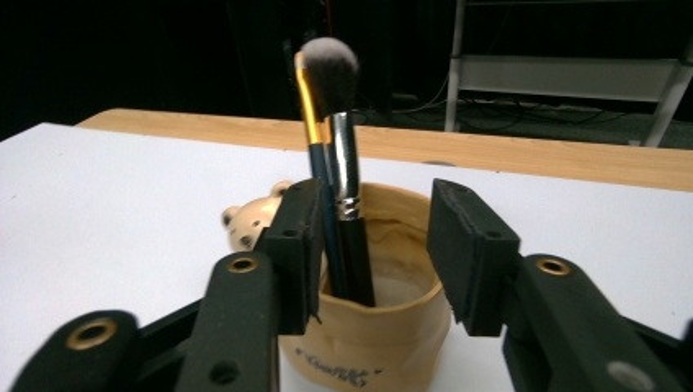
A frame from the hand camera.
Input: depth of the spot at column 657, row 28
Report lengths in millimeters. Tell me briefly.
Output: The depth is 1138 millimetres.
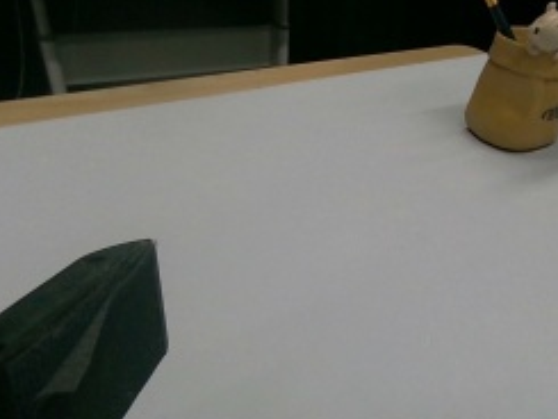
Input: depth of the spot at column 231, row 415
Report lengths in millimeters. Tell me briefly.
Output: The depth is 182 millimetres.
